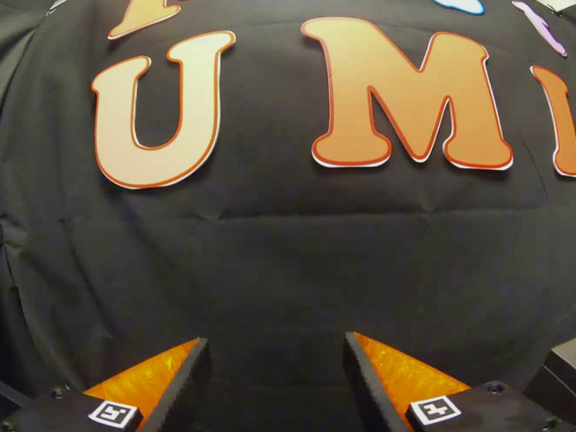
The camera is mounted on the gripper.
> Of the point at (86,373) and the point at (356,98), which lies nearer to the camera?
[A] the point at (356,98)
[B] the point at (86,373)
[A] the point at (356,98)
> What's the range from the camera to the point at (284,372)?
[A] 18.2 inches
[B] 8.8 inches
[A] 18.2 inches
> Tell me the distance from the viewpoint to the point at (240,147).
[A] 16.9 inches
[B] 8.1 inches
[A] 16.9 inches
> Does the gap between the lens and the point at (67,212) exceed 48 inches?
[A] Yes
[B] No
[B] No
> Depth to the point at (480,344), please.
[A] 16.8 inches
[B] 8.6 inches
[A] 16.8 inches
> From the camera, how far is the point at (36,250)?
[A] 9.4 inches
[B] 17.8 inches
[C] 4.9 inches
[B] 17.8 inches
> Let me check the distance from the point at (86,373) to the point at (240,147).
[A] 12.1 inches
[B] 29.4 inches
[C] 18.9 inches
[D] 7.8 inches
[B] 29.4 inches
